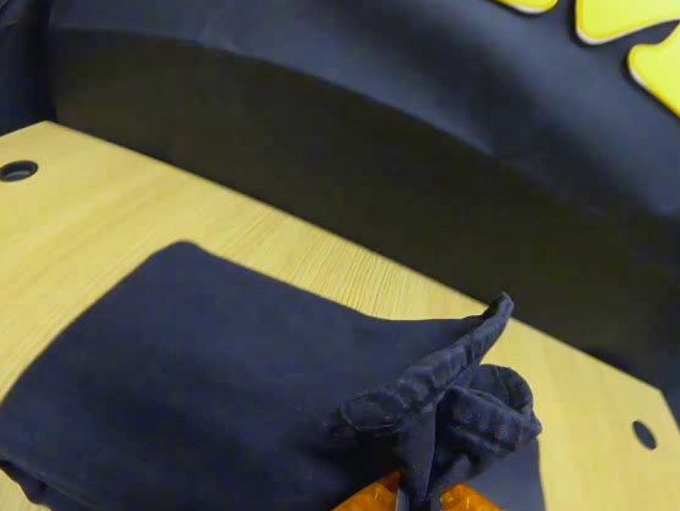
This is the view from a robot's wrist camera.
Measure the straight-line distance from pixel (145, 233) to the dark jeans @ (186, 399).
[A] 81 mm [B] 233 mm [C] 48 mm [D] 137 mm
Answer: [B] 233 mm
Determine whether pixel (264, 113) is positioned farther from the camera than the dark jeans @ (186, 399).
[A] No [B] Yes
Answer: [B] Yes
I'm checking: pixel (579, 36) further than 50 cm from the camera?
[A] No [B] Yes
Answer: [A] No
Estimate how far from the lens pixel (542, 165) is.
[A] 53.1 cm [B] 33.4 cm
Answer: [B] 33.4 cm
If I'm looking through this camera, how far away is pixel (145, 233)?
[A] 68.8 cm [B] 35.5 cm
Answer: [B] 35.5 cm
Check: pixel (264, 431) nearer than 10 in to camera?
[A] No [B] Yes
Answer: [B] Yes
